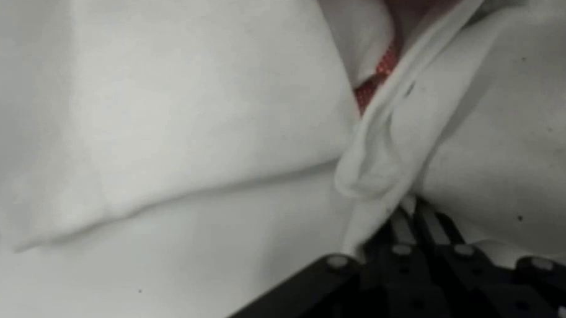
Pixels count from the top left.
<question>Let me check the distance from the tea towel near (170, 80) to the point at (261, 96). Report lengths in inches.</question>
<answer>It comes to 1.3 inches.</answer>
<question>Let me check the distance from the point at (440, 6) to the point at (180, 25). Report lengths in inches.</question>
<answer>It comes to 3.7 inches.</answer>
<question>Let me check the distance from the point at (322, 145) to the point at (5, 271). Report lengths in inches.</question>
<answer>It comes to 5.6 inches.</answer>
<question>Let me check the distance from the point at (229, 309) to the point at (113, 266). Report lengths in inches.</question>
<answer>It comes to 2.1 inches.</answer>
<question>Looking at this photo, what's the depth of the tea towel near (170, 80) in inches?</question>
<answer>Close to 6.8 inches.</answer>
<question>Is the separation between the point at (440, 6) and the camera under 13 inches? Write 1 for yes and 0 for no.</question>
<answer>1</answer>
<question>Is it the point at (5, 271) or the point at (180, 25) that's farther from the camera?</question>
<answer>The point at (5, 271) is further away.</answer>
